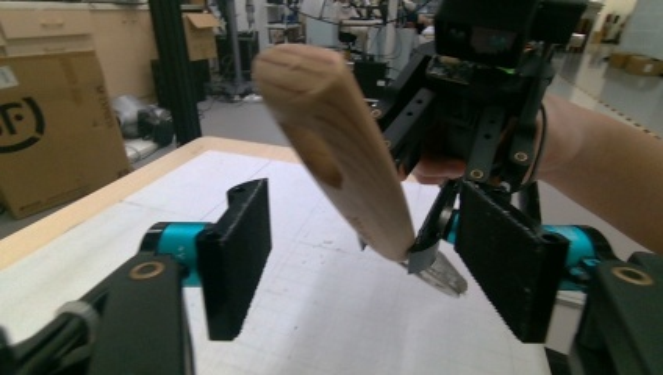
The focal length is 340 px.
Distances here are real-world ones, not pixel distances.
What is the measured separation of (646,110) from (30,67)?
4185 millimetres

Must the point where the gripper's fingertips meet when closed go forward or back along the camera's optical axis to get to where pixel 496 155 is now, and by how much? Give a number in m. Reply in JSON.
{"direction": "forward", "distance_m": 0.064}

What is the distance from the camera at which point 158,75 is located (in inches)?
116.29

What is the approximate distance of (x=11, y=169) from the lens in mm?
1440

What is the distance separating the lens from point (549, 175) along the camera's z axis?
255mm

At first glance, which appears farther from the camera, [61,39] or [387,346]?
[61,39]

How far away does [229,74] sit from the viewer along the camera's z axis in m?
3.63

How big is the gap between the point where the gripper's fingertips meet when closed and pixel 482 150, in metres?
0.09

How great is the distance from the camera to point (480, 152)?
6.52 inches

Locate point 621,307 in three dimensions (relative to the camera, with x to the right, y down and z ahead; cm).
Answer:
(4.7, 1.9, 5.5)

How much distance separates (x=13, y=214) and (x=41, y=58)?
2.302ft

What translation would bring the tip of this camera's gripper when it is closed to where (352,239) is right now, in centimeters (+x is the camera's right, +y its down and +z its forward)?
(1.5, 5.4, 28.9)

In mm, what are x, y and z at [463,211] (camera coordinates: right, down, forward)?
(41, 8, 105)

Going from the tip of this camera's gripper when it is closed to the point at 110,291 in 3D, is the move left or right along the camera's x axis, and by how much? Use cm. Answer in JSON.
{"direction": "left", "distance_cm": 5.1}

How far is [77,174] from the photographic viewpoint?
165.5 cm

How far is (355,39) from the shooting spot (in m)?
4.54

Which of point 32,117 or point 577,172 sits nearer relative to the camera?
point 577,172

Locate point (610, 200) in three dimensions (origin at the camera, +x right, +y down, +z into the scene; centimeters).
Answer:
(21.3, 1.0, 25.7)

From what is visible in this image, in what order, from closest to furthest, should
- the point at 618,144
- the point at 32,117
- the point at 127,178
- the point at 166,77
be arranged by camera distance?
1. the point at 618,144
2. the point at 127,178
3. the point at 166,77
4. the point at 32,117

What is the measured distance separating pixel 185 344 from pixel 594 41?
568.7cm

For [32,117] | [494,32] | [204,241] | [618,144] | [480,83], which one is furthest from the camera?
[32,117]

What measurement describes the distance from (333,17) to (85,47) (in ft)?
8.07

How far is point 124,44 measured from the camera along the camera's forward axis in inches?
107.83

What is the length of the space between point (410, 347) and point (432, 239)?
176 millimetres

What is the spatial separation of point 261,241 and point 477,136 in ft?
0.40

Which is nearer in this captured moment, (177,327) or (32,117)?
(177,327)

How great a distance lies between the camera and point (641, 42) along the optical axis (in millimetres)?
3781
